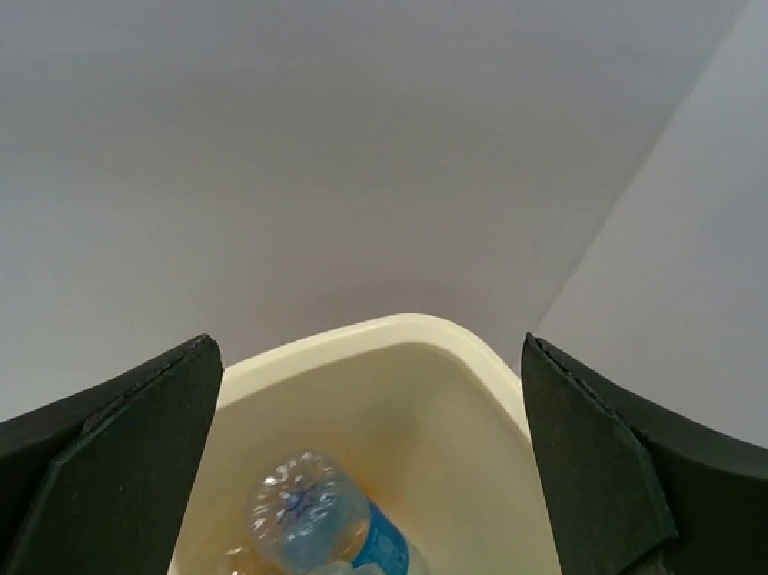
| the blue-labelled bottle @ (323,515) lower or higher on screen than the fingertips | Lower. |
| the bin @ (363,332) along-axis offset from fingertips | 97 millimetres. |
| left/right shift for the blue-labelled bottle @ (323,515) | 34 millimetres left. |
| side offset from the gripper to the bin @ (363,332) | 11 millimetres left. |
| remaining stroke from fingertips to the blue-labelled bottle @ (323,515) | 19 millimetres. |
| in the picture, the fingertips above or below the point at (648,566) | Above. |
